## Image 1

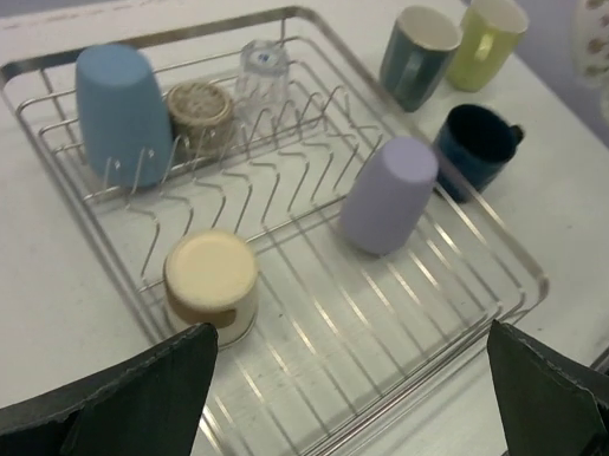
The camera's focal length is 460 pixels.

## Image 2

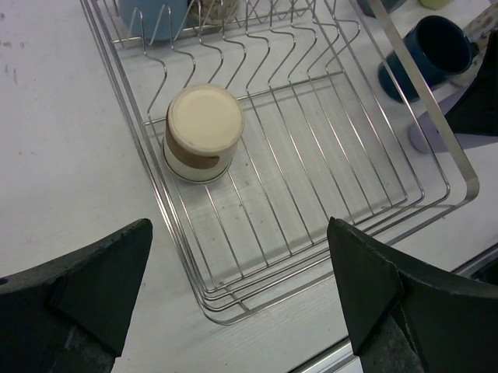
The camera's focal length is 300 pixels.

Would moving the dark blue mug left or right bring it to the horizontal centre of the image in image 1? left
